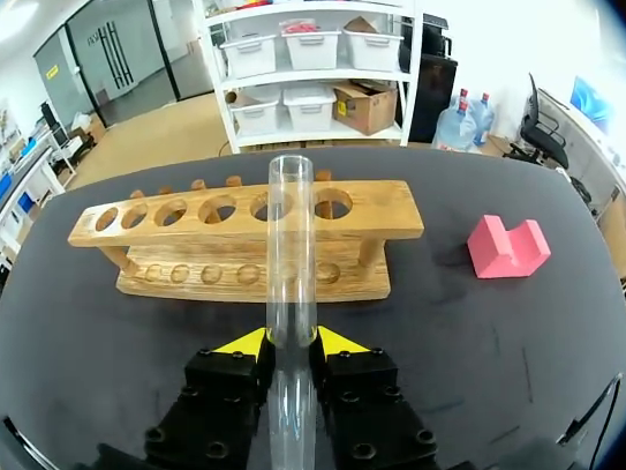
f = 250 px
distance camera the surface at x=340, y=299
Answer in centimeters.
approximately 17.2 centimeters

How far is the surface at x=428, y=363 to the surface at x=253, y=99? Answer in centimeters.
approximately 159.6 centimeters

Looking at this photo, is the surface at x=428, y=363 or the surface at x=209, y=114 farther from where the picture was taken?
the surface at x=209, y=114

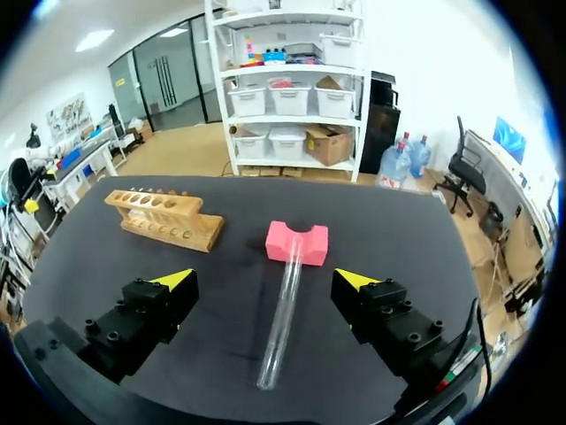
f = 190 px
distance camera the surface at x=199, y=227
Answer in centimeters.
approximately 27.0 centimeters

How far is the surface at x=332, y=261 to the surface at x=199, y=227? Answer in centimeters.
approximately 20.6 centimeters

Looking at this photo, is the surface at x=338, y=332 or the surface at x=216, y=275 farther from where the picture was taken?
the surface at x=216, y=275

